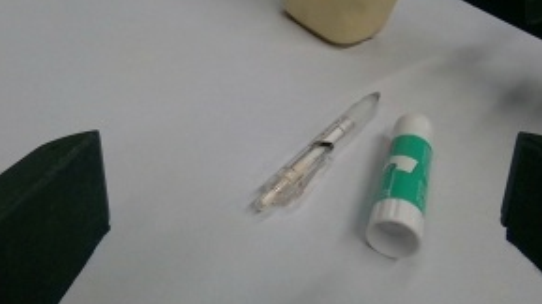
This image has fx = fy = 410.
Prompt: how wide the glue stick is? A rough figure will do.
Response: 2 cm

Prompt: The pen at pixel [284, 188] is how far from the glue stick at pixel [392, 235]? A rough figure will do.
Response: 6 cm

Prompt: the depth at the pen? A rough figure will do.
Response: 20 cm

